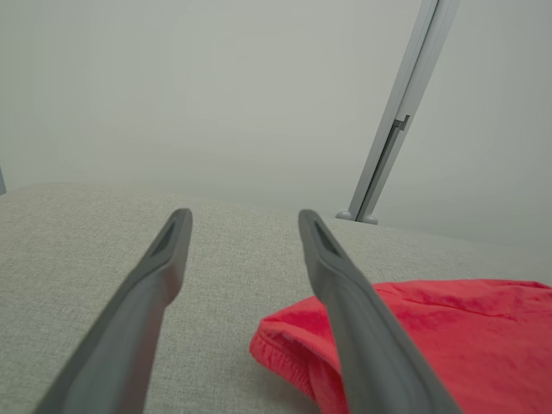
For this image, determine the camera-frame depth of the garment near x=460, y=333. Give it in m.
It's about 0.210 metres away.
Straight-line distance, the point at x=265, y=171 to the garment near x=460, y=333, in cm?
It comes to 55.9 centimetres.
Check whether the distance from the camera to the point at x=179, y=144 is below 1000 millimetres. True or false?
True
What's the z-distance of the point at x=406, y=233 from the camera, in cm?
Around 45.1 centimetres.
